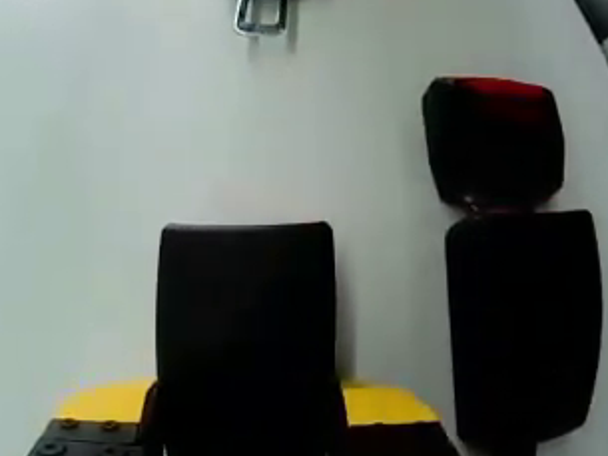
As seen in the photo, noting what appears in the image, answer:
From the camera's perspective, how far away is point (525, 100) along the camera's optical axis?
0.442 feet

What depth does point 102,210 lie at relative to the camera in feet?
0.482

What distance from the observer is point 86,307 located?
0.136 meters

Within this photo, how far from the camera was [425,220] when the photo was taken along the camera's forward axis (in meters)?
0.152

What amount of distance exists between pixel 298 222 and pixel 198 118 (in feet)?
0.190

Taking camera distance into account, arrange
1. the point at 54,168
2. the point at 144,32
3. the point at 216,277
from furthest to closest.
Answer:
the point at 144,32, the point at 54,168, the point at 216,277

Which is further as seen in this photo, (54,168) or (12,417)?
(54,168)

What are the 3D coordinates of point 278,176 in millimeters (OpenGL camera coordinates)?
(-9, 19, -154)

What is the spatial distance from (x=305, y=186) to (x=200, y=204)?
1.54 inches

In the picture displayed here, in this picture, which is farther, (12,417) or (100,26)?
(100,26)

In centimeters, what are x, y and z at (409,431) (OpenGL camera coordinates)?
(2.4, -4.4, -8.3)

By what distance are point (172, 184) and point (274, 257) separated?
0.209 feet

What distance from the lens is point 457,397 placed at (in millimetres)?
120

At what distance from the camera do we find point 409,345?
0.140 m

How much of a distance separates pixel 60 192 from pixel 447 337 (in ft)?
0.513

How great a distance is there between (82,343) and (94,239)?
39mm

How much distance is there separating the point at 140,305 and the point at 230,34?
0.401ft

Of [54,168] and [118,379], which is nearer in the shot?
[118,379]

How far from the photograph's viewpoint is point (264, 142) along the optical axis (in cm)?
15.8

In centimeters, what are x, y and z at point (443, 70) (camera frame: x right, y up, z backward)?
(6.4, 6.8, -17.3)

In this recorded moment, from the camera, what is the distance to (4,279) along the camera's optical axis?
5.36 inches

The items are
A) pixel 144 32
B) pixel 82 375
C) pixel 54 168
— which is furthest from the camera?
pixel 144 32

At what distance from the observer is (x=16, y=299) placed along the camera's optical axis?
0.442ft
